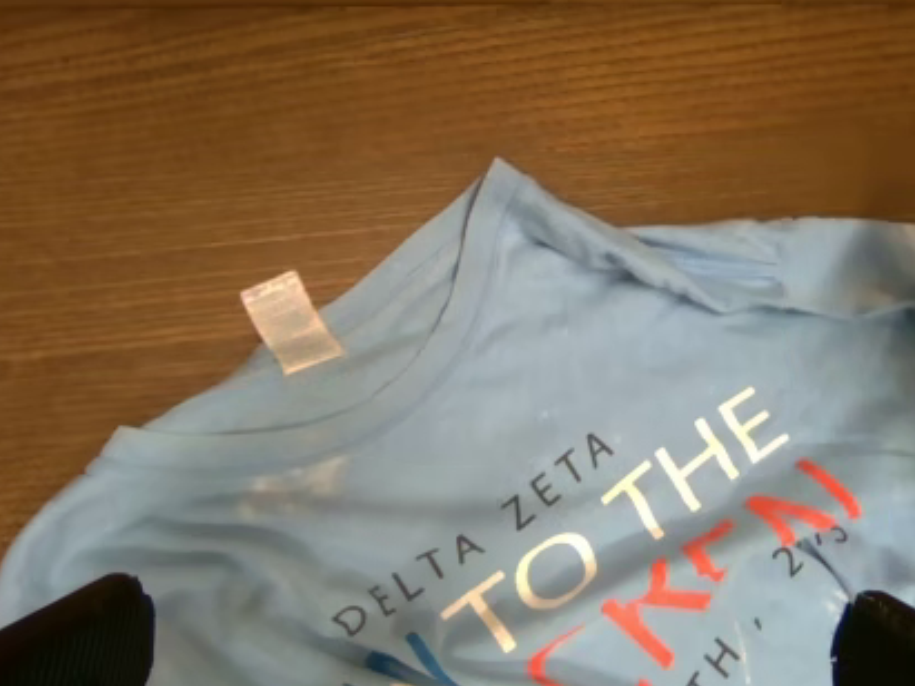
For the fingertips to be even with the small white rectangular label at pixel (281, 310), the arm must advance 230 mm.
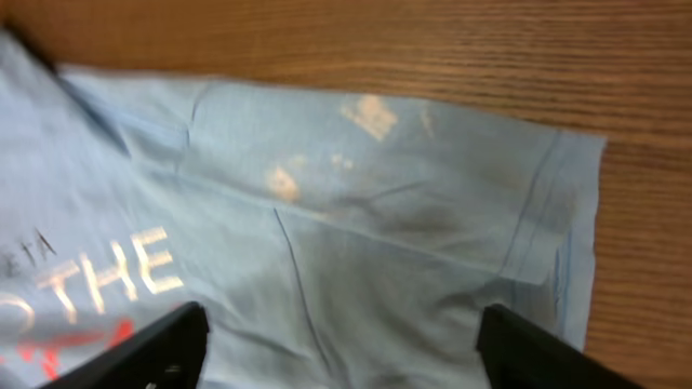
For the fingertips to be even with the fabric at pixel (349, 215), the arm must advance 78 mm.
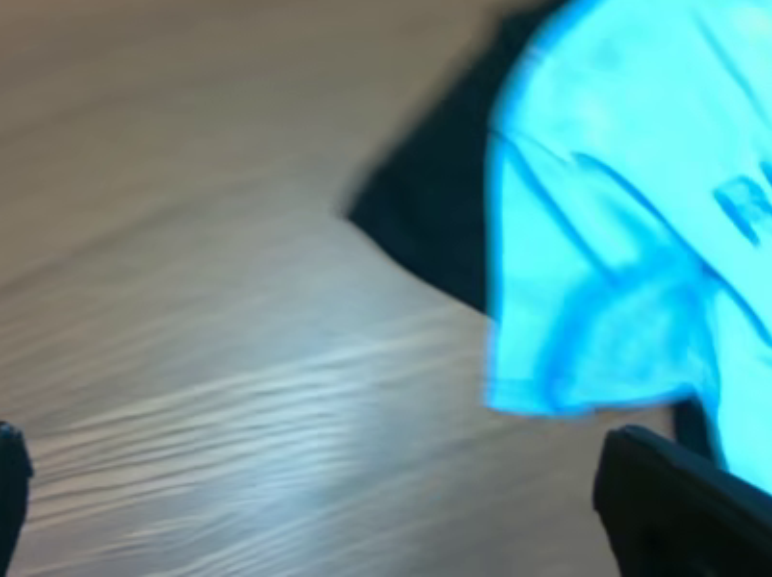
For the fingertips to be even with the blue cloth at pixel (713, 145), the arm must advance 295 mm.
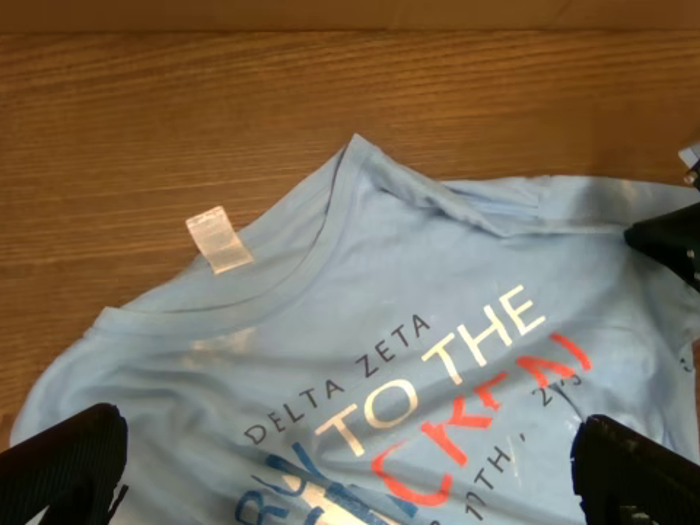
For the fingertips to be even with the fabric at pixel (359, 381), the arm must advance 181 mm.
